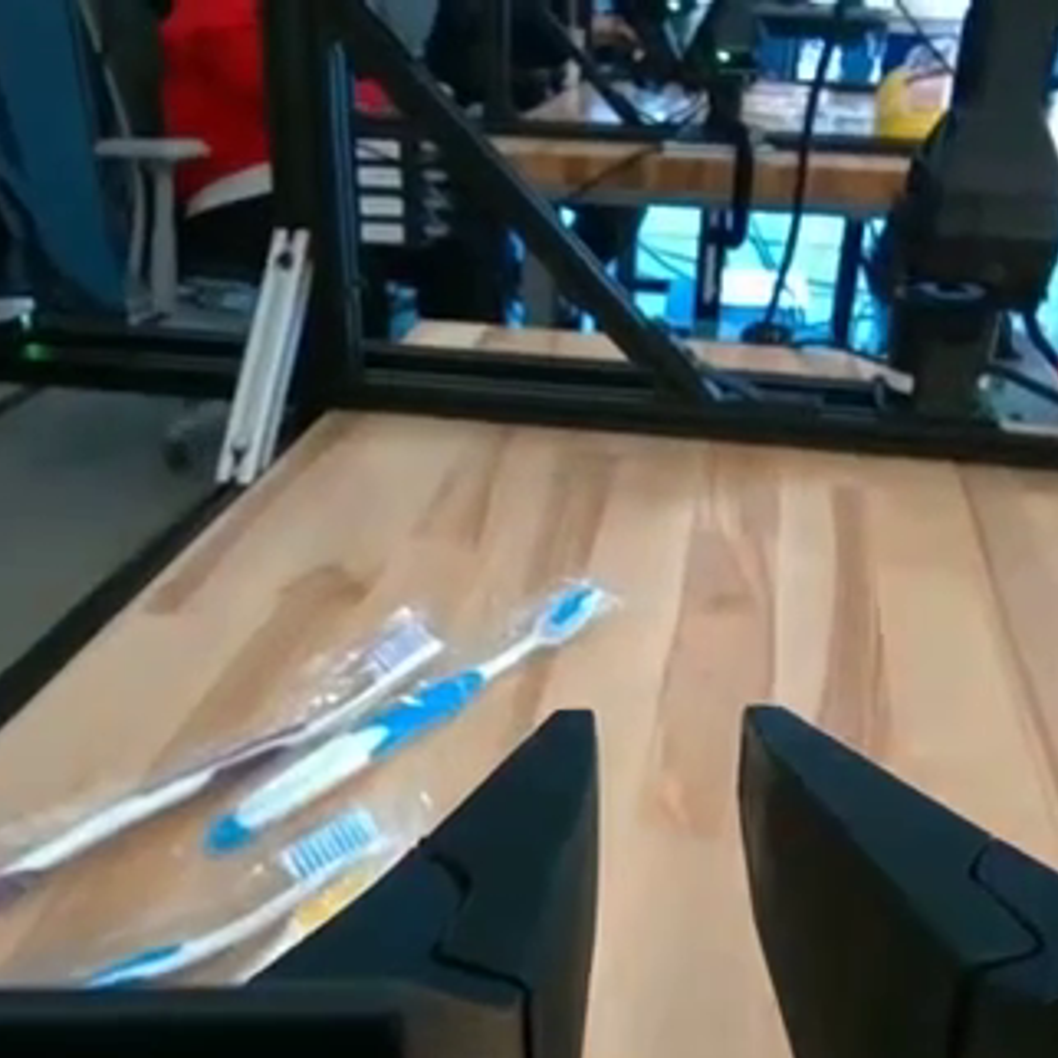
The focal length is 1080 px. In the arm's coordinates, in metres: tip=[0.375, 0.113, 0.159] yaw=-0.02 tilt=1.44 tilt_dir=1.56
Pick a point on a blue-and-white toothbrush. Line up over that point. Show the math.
Blue-and-white toothbrush: pixel (346, 839)
Where the gripper would land: below the picture
Error right in the picture ≈ -0.087 m
Error up in the picture ≈ 0.162 m
Picture right, in the arm's axes = (cos(yaw), sin(yaw)) = (cos(-0.02), sin(-0.02)) = (1.000, -0.020)
Picture up, in the arm's axes = (-sin(yaw), cos(yaw)) = (0.020, 1.000)
Move = error right * picture right + error up * picture up = -0.087 * (1.000, -0.020) + 0.162 * (0.020, 1.000) = (-0.084, 0.164) m
Goal = tip + move = (0.375, 0.113) + (-0.084, 0.164) = (0.291, 0.277) m
Length of the move = sqrt((-0.084)^2 + 0.164^2) = 0.184 m
Lined up before moving (within 0.02 m)? 0.184 >= 0.02, so no
